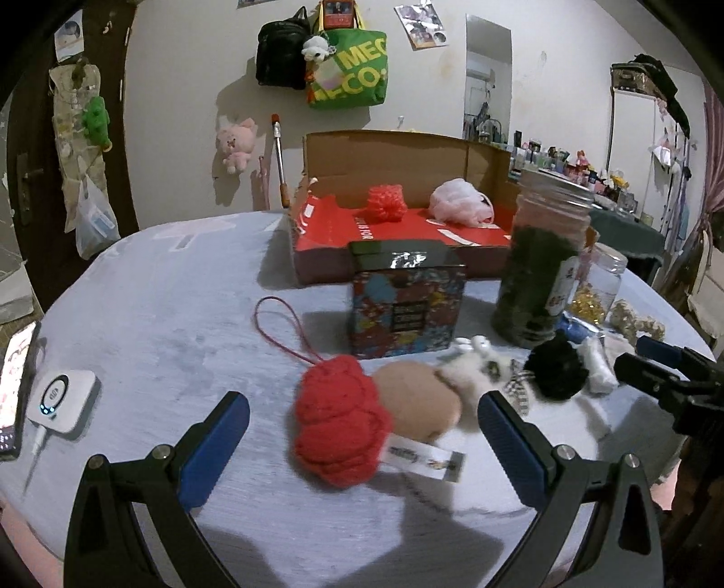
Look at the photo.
Q1. What's the depth to the red floor at column 407, row 226, in cm?
A1. 37.9 cm

Q2. Next, the distance between the red floor at column 407, row 226 and the red pompom at column 385, row 203. I need it in cm.
A2. 4.5 cm

Q3. How far does the camera sit from the patterned tin at column 405, row 298, in cm?
A3. 15.7 cm

Q4. Please tell me the depth of the black pompom at column 554, row 368 as seen from the camera. I need it in cm.
A4. 13.9 cm

Q5. Would you say the small white bear at column 470, row 366 or point column 305, row 280 is farther from the camera?
A5. point column 305, row 280

Q6. How much distance separates the camera from the red pompom at column 385, row 203, in cm?
A6. 36.5 cm

